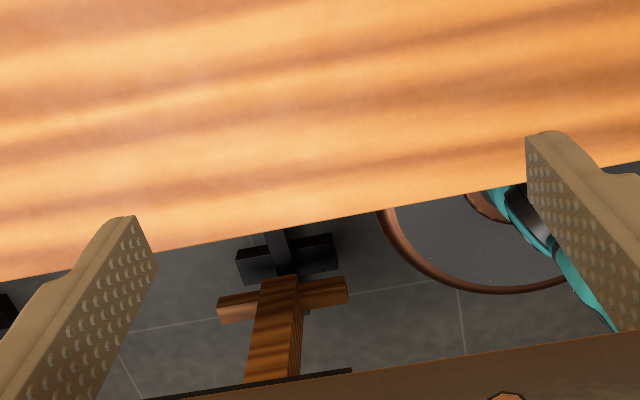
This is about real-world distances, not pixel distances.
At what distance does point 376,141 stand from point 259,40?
0.321 feet

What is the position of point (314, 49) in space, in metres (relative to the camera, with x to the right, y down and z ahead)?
(-0.003, -0.091, 0.320)

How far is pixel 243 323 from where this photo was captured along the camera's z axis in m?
1.80

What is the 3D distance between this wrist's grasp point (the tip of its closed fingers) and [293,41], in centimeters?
19.2

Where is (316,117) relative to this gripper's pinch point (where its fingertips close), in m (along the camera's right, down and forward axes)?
(-0.005, -0.055, 0.187)

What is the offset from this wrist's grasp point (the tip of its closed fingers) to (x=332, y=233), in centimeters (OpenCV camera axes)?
(3.6, 10.1, 146.6)

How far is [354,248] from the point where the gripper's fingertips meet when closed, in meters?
1.50

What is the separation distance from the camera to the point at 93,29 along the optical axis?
31.6 centimetres

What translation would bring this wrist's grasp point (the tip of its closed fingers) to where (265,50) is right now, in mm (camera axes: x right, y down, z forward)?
(-35, -92, 168)

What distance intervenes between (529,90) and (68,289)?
293mm

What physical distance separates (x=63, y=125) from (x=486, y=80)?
0.893ft

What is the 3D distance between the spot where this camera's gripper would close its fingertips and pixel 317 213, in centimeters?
22.2

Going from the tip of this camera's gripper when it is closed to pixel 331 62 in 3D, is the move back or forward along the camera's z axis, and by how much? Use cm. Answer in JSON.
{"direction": "forward", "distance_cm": 17.0}

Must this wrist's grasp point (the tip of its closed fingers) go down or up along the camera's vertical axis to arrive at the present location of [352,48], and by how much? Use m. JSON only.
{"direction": "up", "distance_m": 0.093}

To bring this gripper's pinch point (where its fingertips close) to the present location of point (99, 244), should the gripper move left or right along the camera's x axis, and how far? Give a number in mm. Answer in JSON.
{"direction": "left", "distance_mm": 61}

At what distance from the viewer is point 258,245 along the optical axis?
5.395 ft

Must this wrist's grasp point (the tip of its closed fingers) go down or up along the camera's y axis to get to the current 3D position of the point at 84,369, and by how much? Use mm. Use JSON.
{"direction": "down", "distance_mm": 36}

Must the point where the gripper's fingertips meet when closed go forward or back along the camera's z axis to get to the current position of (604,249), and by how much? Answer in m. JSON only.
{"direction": "back", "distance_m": 0.052}

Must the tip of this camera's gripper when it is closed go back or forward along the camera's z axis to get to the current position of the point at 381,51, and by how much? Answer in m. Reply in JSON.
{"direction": "forward", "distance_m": 0.167}

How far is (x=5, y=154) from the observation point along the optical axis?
0.36m
